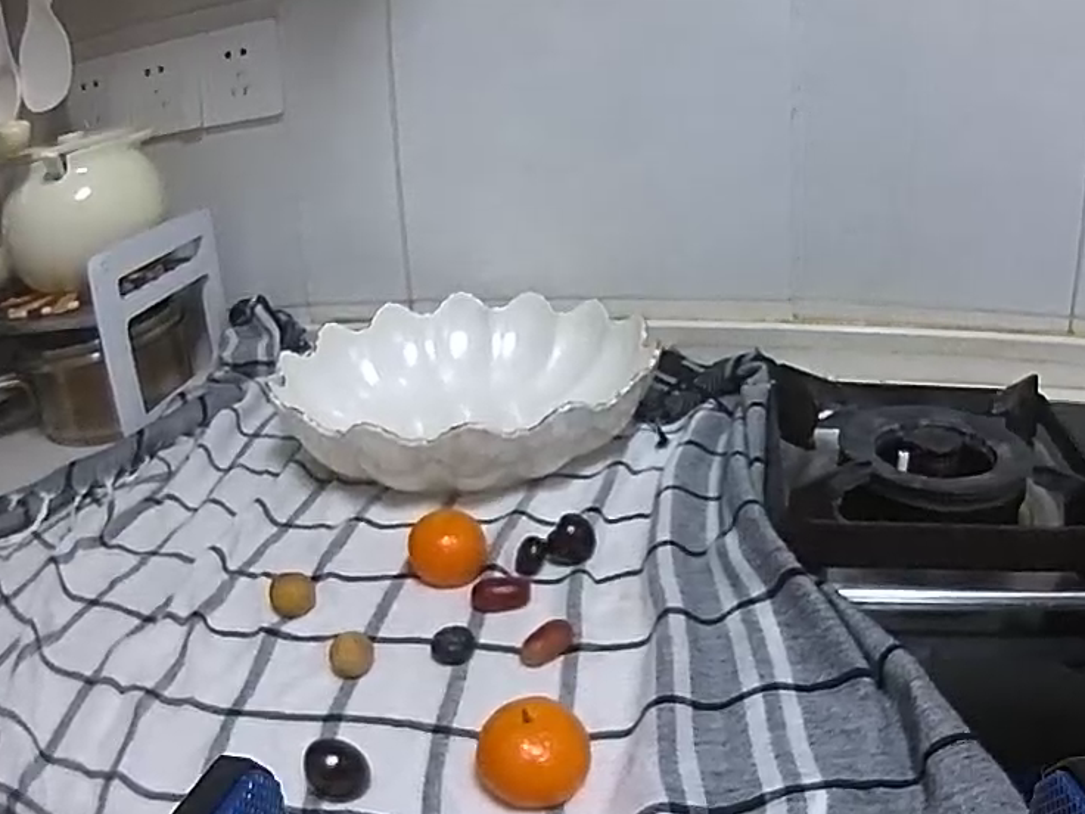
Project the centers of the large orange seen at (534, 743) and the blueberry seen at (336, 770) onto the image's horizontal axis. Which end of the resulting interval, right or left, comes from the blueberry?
Left.
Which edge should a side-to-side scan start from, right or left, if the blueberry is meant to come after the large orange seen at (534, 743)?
Right.
